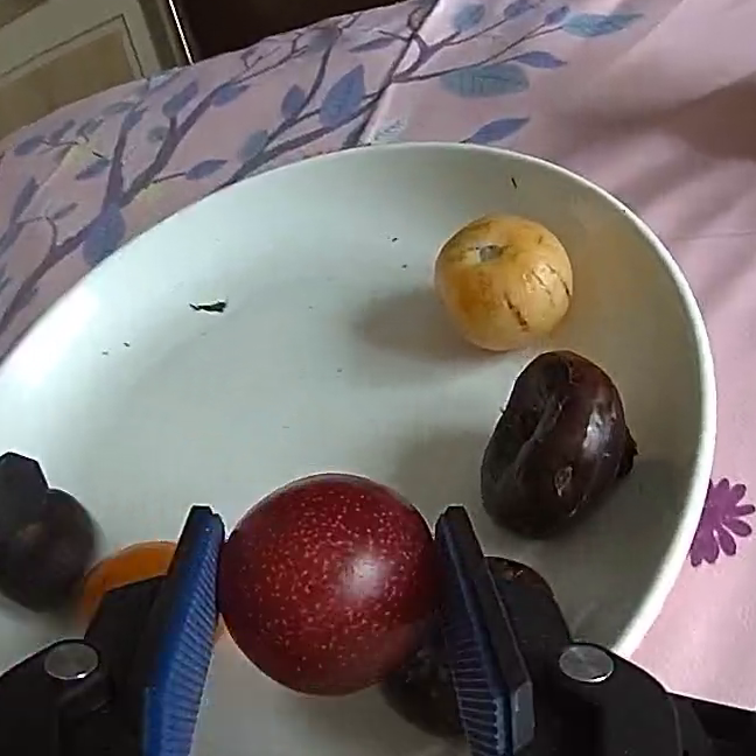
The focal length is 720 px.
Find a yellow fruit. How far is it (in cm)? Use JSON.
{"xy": [503, 281], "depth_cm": 19.8}
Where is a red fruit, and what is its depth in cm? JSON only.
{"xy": [329, 582], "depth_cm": 10.5}
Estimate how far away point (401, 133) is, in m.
0.336
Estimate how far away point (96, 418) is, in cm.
27.4
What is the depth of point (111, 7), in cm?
103.7
